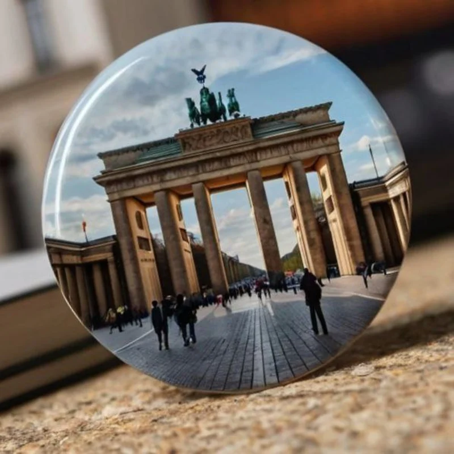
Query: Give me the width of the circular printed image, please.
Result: About 5.8 centimeters, judging by the image.
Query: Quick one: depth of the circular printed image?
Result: Somewhere near 15.6 centimeters.
